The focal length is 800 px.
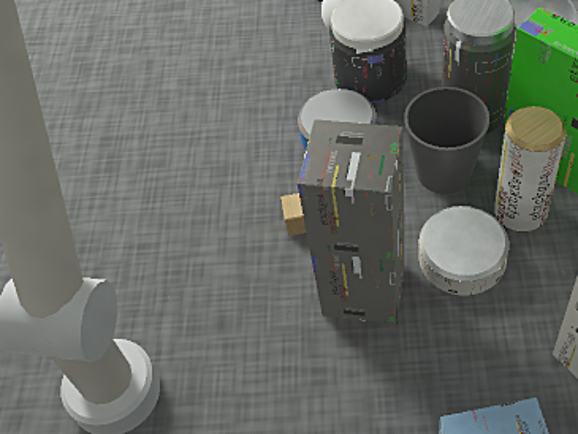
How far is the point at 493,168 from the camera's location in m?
0.833

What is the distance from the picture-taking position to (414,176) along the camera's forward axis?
840 millimetres

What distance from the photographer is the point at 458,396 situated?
0.696 metres

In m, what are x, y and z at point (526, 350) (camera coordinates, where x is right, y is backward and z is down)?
(0.215, -0.712, 0.121)

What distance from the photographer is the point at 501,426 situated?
2.023 feet

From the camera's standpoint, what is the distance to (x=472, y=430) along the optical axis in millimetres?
618

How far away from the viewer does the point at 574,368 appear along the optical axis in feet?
2.245

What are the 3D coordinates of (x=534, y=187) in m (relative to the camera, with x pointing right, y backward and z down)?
(0.227, -0.719, -0.027)

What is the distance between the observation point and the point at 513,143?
68.6 cm

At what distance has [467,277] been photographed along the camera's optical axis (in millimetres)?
725

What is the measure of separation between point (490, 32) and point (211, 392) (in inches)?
16.60
